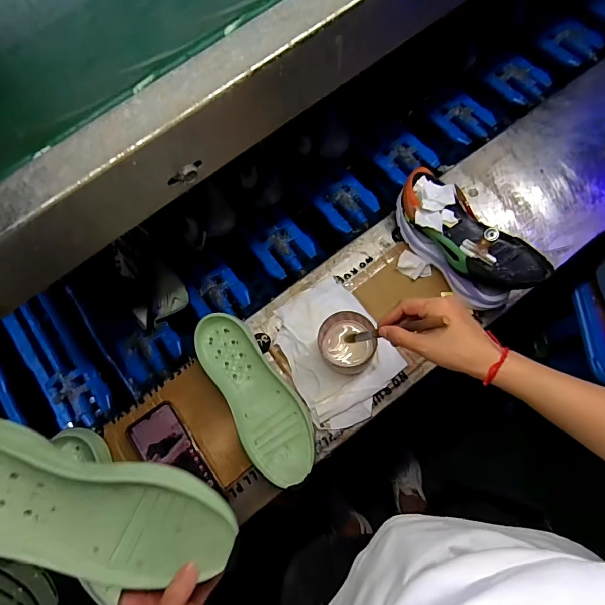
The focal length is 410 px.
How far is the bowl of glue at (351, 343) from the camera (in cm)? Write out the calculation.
Opposite edges: (347, 311), (347, 375)
Real size ≈ 9.2 cm
Size in the image = 375 - 311 = 64 px
Distance = focal length · real size / size in the image = 410 · 9.2 / 64 = 58.9 cm
